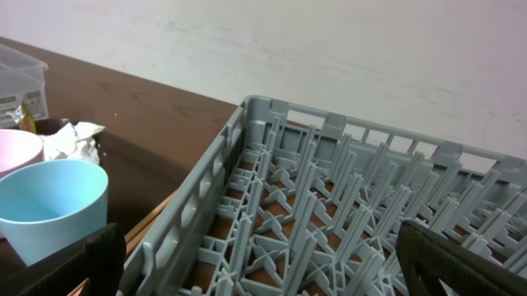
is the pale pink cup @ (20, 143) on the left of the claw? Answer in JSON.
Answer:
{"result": true}
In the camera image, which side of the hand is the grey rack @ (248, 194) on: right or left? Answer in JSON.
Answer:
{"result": "left"}
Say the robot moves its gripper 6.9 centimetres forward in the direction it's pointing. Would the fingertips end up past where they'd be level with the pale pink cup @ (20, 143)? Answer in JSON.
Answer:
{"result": false}
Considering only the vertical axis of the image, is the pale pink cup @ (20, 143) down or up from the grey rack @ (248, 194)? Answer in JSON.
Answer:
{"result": "up"}
